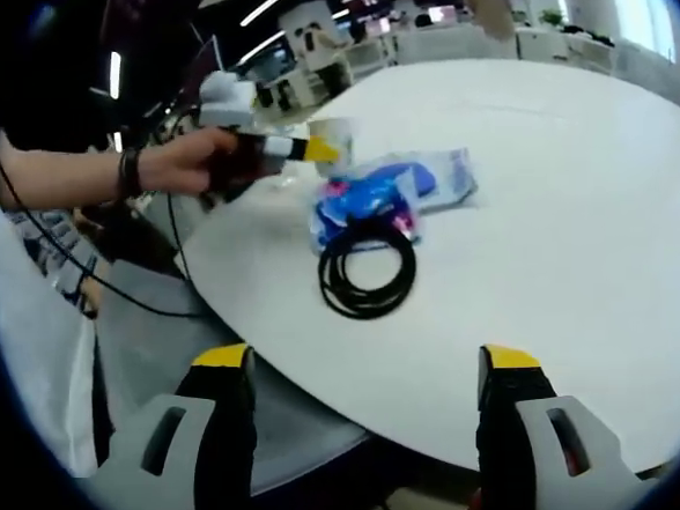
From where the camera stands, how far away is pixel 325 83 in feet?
9.242

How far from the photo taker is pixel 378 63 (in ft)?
6.819

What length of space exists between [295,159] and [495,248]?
0.238 meters

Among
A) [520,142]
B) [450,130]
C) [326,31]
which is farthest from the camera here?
[326,31]

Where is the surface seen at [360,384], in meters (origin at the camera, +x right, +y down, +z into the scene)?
(0.015, 0.110, 0.187)

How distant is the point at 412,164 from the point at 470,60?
84.5cm

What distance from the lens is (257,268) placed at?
0.335m

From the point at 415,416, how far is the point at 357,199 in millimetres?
251

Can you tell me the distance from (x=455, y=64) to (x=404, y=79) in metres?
0.254

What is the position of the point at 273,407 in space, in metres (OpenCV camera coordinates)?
(-0.067, 0.150, 0.201)

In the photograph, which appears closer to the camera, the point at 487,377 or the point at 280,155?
the point at 487,377

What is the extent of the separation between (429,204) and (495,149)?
16.0 cm

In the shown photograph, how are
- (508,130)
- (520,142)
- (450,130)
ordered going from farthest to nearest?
(450,130), (508,130), (520,142)

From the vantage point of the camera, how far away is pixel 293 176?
471mm

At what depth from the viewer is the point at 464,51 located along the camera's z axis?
151.3 cm

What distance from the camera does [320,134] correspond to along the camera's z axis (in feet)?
0.943

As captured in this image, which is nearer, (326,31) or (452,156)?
(452,156)

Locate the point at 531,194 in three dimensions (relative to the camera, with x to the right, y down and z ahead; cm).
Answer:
(22.4, -6.8, 21.8)

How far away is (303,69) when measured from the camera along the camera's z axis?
290.0 cm

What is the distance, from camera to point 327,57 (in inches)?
96.34

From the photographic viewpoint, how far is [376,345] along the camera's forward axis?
20.4cm

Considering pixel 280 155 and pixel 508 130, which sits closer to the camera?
pixel 280 155

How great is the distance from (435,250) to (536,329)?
12.8 centimetres
